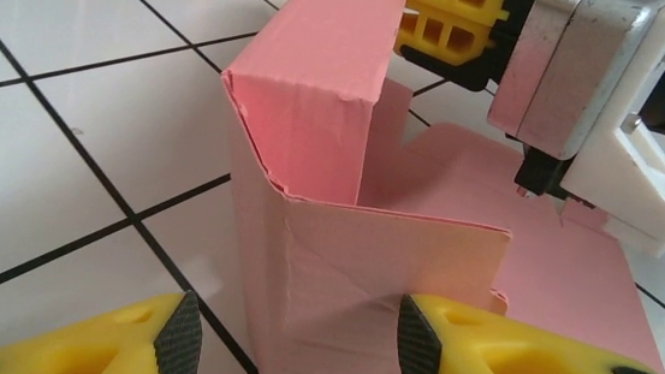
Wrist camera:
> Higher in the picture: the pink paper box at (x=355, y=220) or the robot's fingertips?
The pink paper box at (x=355, y=220).
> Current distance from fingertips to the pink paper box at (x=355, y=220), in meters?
0.025 meters.
